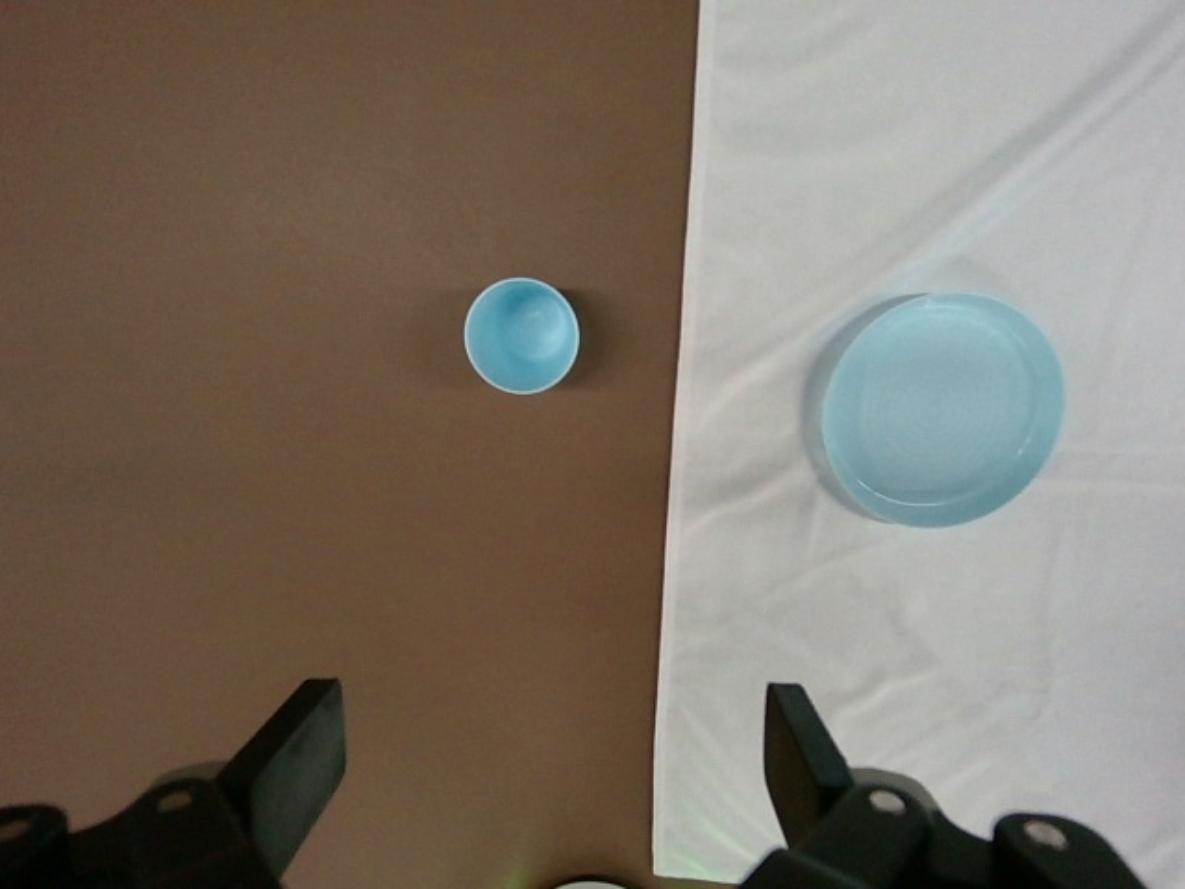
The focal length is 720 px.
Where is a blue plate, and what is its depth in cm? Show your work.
Location: (941, 408)
Edge pixels: (808, 411), (1063, 411)
Size in the image = 1063 - 808 = 255 px
Physical size ≈ 19.8 cm
Depth = focal length · physical size / size in the image = 720 · 19.8 / 255 = 55.9 cm
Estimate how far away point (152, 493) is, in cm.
59.4
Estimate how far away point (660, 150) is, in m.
0.523
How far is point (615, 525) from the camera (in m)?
0.592
